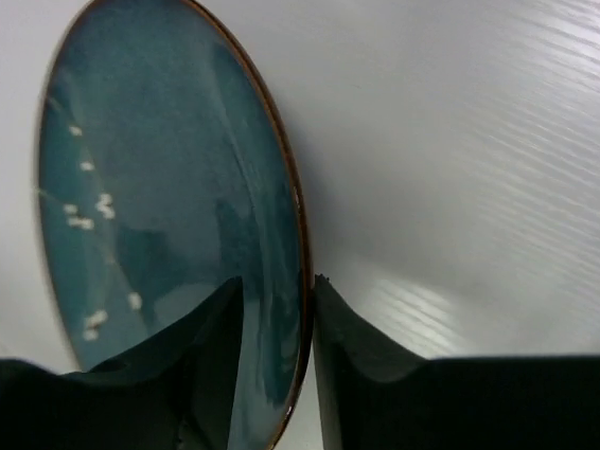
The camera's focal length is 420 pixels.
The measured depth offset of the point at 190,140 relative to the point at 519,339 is 1.1 in.
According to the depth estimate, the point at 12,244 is 11.0 in from the camera.
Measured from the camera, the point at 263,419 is 6.3 in away.
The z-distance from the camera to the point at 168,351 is 3.2 in.
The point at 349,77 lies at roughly 6.5 in from the camera.
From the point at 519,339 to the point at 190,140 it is 6.2 in.
